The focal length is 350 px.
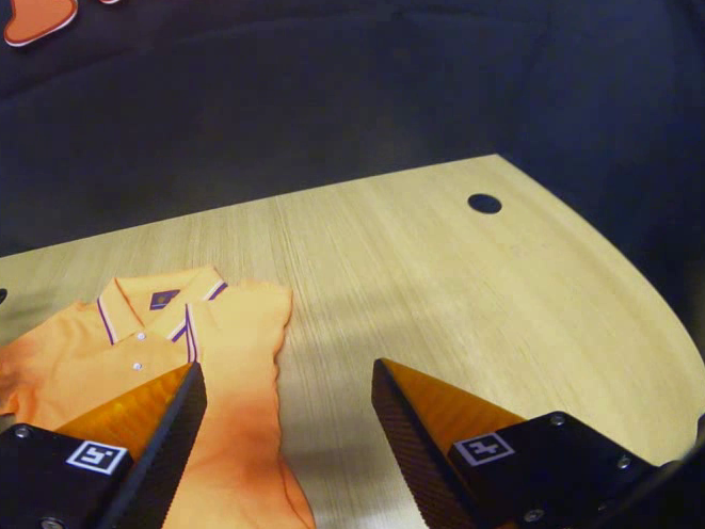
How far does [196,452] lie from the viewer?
0.737 ft

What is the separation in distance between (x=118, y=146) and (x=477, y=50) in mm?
548

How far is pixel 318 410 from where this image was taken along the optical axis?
27.2 centimetres

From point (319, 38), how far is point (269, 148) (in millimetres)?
195

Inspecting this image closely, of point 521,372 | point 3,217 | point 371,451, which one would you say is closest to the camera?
point 371,451

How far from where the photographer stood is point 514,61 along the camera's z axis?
1.385ft

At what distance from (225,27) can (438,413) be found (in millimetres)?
430

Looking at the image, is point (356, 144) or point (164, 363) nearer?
point (164, 363)

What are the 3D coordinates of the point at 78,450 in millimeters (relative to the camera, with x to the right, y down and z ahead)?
(-66, 61, 56)

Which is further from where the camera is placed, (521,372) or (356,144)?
(356,144)

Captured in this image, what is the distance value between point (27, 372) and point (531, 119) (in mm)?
905

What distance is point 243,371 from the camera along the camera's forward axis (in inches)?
11.31

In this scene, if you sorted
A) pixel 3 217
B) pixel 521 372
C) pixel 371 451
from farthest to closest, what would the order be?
pixel 3 217 > pixel 521 372 > pixel 371 451

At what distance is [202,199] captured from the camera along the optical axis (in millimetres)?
496

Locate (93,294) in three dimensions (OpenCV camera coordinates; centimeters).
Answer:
(-34.2, 5.8, 36.6)

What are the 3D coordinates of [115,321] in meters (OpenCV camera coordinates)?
(-0.265, 0.084, 0.323)

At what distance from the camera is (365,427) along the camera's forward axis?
0.852ft

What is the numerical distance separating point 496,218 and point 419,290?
0.196 m

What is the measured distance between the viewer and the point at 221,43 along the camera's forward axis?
29.6 cm

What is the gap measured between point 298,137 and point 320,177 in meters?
0.097

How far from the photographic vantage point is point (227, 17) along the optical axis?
26.9cm

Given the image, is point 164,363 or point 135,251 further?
point 135,251

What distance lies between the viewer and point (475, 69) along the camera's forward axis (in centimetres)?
42.6
